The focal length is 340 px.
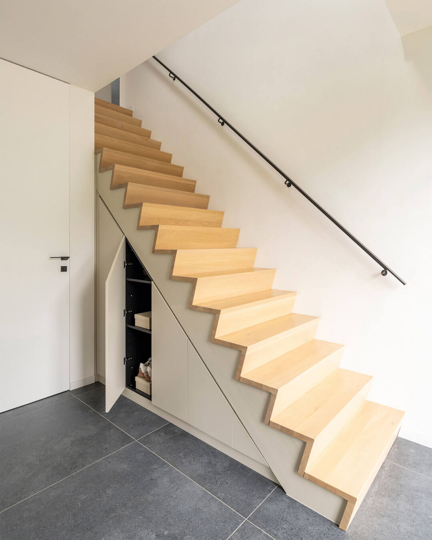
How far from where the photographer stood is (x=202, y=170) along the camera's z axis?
10.3ft

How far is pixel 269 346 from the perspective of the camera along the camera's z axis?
189cm

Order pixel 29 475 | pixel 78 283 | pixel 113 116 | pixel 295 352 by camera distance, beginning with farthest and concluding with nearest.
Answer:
pixel 113 116
pixel 78 283
pixel 295 352
pixel 29 475

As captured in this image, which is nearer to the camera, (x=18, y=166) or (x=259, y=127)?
(x=18, y=166)

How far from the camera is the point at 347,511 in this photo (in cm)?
135

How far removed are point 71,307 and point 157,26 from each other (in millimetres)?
1962

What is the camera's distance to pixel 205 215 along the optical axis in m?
2.76

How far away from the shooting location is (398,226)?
2.05m

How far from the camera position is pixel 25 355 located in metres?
2.33

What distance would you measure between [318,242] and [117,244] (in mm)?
1467

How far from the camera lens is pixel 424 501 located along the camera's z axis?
1.56m

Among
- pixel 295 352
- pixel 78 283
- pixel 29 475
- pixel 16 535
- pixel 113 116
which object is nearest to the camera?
pixel 16 535

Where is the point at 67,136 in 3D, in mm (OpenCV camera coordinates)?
(-1110, -996, 2500)

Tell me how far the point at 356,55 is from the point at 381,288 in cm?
151

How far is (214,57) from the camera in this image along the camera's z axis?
9.93 feet

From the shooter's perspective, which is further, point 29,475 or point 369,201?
point 369,201

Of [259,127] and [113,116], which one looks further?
[113,116]

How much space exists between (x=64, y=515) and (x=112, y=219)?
1.83 meters

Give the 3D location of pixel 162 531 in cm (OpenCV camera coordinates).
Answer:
(-22, 106, 136)

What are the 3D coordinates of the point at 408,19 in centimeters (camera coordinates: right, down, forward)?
(104, -136, 181)

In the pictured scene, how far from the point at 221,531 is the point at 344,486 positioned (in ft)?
1.75

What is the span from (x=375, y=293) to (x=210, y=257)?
3.61 ft

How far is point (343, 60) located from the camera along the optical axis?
224 cm
